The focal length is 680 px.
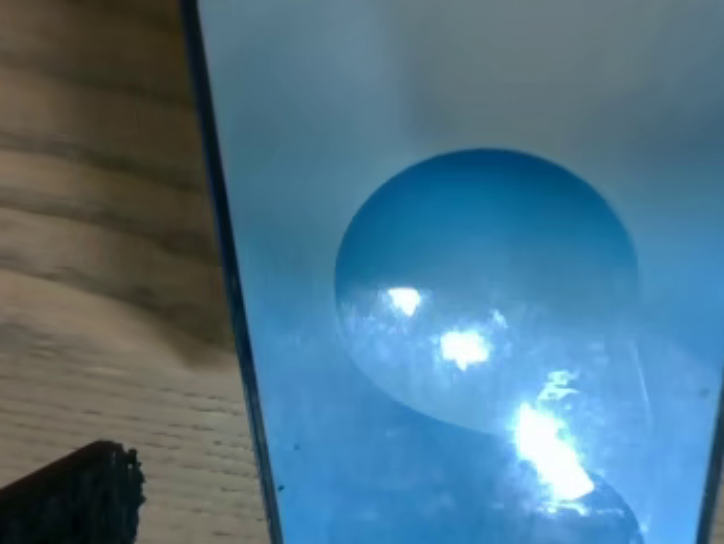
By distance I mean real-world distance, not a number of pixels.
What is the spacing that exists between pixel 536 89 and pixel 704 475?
0.221 feet

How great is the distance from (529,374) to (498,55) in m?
0.046

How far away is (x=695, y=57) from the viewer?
0.076m

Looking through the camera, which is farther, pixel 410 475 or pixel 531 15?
pixel 410 475

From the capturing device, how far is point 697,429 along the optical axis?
0.324 feet

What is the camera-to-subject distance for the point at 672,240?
0.285 feet

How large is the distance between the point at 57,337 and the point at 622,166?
93 millimetres

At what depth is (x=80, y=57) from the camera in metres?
0.099

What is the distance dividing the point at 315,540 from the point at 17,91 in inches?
3.30

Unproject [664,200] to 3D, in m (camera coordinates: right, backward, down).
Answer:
(0.040, -0.085, -0.009)

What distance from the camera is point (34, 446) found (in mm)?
132

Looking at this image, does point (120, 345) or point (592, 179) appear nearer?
point (592, 179)

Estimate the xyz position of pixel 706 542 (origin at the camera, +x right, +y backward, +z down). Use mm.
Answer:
(58, -109, 46)

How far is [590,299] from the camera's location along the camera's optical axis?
0.093m

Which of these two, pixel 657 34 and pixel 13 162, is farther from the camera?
pixel 13 162

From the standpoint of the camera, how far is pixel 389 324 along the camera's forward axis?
99mm

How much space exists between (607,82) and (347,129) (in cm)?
3.3

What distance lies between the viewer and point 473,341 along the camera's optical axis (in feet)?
0.322

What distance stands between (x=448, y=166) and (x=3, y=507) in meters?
0.062

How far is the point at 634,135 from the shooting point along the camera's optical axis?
82 millimetres

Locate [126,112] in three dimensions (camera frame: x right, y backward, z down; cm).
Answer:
(-3.2, -10.2, -2.3)
